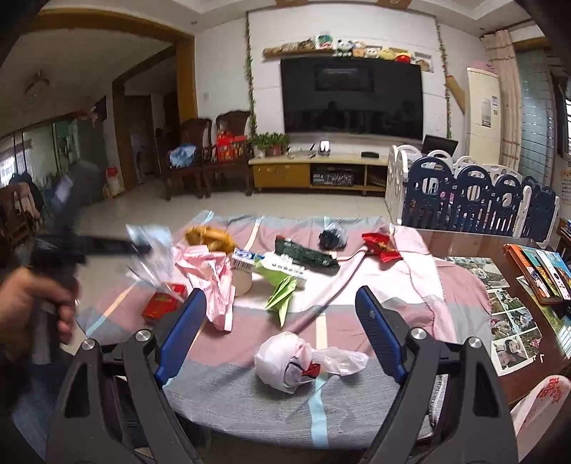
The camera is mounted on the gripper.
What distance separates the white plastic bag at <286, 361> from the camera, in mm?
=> approx. 201 millimetres
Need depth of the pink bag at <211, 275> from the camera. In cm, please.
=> approx. 32.8 centimetres
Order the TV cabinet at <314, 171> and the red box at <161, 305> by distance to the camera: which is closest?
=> the red box
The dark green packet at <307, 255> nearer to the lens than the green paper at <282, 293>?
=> no
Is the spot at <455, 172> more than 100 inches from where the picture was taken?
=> no
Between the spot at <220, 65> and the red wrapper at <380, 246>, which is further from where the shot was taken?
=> the spot at <220, 65>
